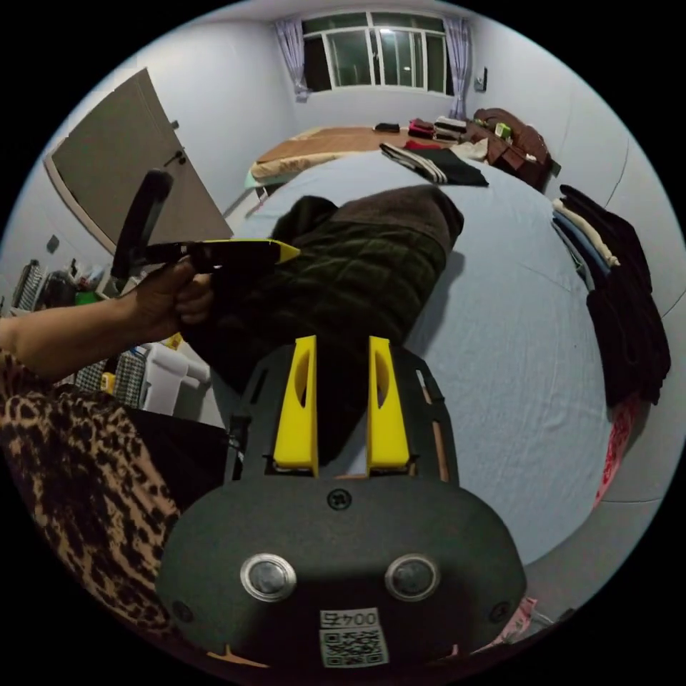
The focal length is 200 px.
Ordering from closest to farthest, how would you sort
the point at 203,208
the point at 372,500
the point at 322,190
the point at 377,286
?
the point at 372,500 < the point at 377,286 < the point at 322,190 < the point at 203,208

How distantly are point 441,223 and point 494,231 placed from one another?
0.251 metres

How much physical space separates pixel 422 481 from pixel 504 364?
27.5cm

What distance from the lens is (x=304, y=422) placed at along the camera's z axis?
72 millimetres

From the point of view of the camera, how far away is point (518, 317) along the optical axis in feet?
0.814

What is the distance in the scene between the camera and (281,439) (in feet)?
0.219

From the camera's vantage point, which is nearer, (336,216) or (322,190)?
(336,216)

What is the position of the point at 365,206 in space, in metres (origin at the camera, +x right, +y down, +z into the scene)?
(0.031, -0.207, 0.246)

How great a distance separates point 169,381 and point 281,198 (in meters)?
0.979

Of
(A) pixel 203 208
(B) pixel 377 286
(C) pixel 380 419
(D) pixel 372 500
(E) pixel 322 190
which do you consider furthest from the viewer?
(A) pixel 203 208

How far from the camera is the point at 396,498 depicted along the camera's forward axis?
4.5 centimetres

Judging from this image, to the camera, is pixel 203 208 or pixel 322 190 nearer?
pixel 322 190

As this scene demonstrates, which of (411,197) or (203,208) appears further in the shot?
(203,208)

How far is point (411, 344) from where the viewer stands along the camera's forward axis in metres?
0.260

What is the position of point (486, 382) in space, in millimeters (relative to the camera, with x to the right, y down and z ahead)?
(192, 45, 228)

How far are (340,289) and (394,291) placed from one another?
0.185ft

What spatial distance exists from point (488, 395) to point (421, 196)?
282 millimetres

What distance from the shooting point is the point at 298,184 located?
454 mm

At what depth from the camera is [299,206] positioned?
0.292 m

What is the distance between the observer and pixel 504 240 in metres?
0.309

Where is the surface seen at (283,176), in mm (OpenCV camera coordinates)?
(-540, -1528, 1331)

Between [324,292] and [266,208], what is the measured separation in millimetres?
420

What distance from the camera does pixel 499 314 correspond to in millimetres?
255
